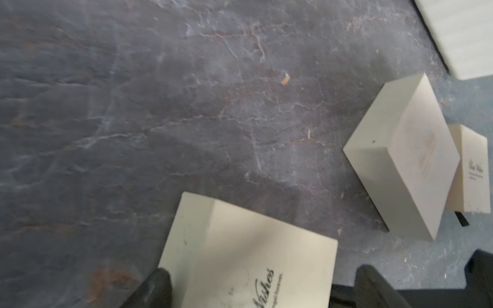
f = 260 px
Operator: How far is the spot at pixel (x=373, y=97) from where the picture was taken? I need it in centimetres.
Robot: 22.5 cm.
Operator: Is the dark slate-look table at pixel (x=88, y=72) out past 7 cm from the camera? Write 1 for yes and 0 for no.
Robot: 1
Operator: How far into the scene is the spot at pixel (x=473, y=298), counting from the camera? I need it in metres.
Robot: 0.123 m.
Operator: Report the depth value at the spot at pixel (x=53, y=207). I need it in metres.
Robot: 0.107 m.
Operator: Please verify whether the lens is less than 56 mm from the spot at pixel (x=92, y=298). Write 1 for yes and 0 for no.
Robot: 0
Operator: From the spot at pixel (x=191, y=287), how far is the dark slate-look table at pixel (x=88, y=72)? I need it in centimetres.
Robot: 9.2 cm.
